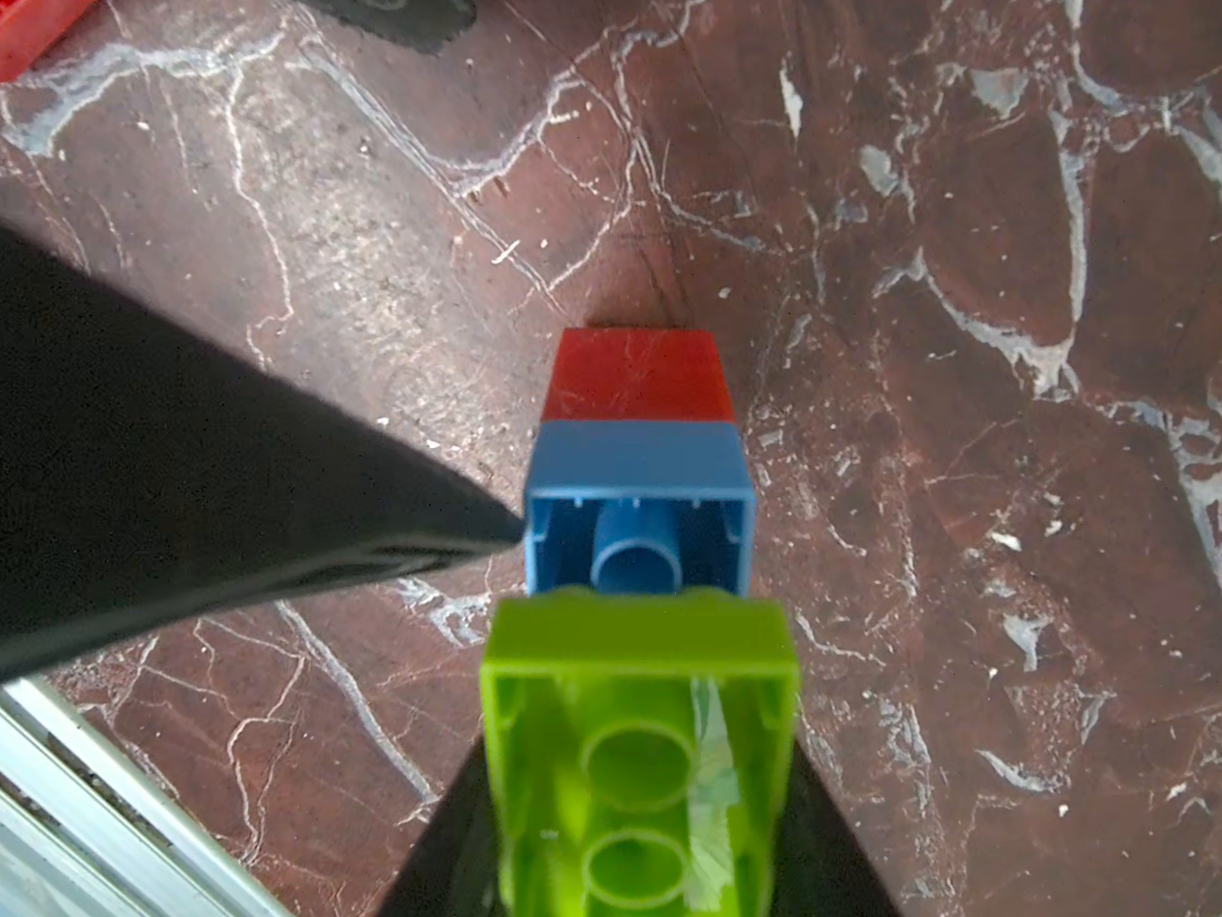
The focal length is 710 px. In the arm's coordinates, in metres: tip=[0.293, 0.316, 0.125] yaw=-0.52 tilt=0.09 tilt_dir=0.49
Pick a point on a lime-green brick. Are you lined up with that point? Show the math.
Lime-green brick: pixel (638, 789)
Where the gripper would land: (636, 766)
Gap right in the picture ≈ -0.001 m
Gap up in the picture ≈ 0.013 m (as if seen from straight overhead; perspective puts the point's pixel below the landing spot)
Picture right, in the arm's axes = (cos(yaw), sin(yaw)) = (cos(-0.52), sin(-0.52)) = (0.868, -0.497)
Picture up, in the arm's axes = (-sin(yaw), cos(yaw)) = (0.497, 0.868)
Move = gap right × picture right + gap up × picture up = -0.001 × (0.868, -0.497) + 0.013 × (0.497, 0.868) = (0.006, 0.012) m
Goal = tip + move = (0.293, 0.316) + (0.006, 0.012) = (0.299, 0.328) m
Length of the move = √(0.006² + 0.012²) = 0.013 m
Lined up (within 0.02 m)? 0.013 < 0.02, so yes
